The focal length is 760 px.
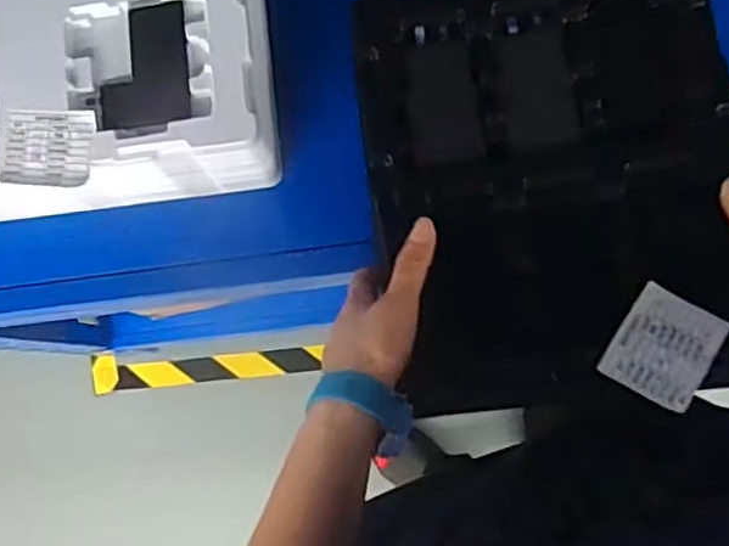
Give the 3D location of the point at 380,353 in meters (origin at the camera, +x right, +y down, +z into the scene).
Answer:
(0.008, 0.045, 0.429)

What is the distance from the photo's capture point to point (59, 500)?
7.188ft

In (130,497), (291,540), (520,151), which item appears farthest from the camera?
(130,497)

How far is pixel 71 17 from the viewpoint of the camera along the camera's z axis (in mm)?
463

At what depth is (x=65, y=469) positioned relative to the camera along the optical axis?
223.3cm

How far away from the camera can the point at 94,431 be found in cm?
229.2

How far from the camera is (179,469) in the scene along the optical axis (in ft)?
7.56

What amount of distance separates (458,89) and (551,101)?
58 mm

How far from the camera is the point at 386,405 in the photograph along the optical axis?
423 millimetres

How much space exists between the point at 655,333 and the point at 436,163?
16.2 cm

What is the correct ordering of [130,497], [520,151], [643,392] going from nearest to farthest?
[643,392] → [520,151] → [130,497]

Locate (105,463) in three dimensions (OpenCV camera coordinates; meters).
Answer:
(-0.806, 0.597, 2.268)

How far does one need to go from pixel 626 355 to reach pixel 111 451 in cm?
213.4

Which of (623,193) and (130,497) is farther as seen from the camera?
(130,497)

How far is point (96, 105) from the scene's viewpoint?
0.46m

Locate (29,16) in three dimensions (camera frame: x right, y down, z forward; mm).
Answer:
(-212, -163, 460)

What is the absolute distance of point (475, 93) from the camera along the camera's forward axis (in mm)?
506

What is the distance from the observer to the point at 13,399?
2213 millimetres

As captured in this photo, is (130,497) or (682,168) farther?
(130,497)

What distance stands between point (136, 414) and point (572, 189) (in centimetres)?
207.8

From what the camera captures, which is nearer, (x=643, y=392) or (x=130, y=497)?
(x=643, y=392)

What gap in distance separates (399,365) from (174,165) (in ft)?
0.63

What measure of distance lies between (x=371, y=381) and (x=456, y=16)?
0.25m
